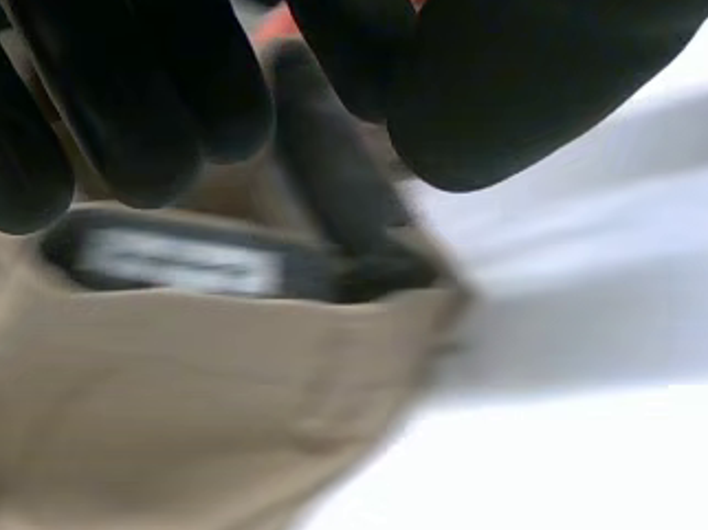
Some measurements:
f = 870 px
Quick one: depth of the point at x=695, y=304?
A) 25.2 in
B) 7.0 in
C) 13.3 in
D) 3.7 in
C) 13.3 in
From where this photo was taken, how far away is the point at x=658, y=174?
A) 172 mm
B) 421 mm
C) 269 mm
B) 421 mm
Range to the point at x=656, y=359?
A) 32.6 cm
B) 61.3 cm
A) 32.6 cm
